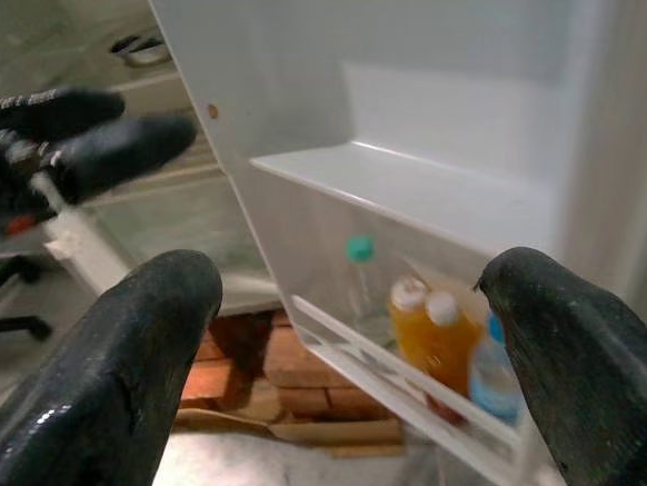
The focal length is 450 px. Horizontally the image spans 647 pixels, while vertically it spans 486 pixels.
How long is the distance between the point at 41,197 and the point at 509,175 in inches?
11.26

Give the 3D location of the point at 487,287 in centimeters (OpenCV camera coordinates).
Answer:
(3.6, 1.0, 9.8)

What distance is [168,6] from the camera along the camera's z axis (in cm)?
35.8

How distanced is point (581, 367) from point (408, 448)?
0.853 meters

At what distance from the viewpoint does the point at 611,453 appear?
0.209 feet

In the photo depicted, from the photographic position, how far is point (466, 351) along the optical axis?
463 mm

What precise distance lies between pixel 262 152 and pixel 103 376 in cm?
40.7

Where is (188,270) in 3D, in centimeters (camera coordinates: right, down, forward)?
(-2.7, 0.6, 9.0)

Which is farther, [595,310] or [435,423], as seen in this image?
[435,423]

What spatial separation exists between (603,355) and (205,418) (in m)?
0.970

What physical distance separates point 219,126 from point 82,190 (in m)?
0.238

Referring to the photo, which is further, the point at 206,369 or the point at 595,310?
the point at 206,369

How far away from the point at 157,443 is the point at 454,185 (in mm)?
314

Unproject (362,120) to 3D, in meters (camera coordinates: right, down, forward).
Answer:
(0.036, -0.109, 0.401)

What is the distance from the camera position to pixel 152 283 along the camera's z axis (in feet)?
0.257

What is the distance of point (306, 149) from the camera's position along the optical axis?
0.452m

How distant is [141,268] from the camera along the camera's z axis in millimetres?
84

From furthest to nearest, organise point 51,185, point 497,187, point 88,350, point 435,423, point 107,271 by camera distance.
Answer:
point 107,271 → point 435,423 → point 497,187 → point 51,185 → point 88,350

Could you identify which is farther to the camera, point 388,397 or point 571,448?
point 388,397

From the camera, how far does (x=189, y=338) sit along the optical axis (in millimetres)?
85

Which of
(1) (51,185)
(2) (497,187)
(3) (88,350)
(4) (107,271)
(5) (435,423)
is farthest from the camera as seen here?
(4) (107,271)

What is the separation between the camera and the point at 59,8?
84.6cm

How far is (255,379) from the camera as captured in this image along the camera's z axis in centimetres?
95.3
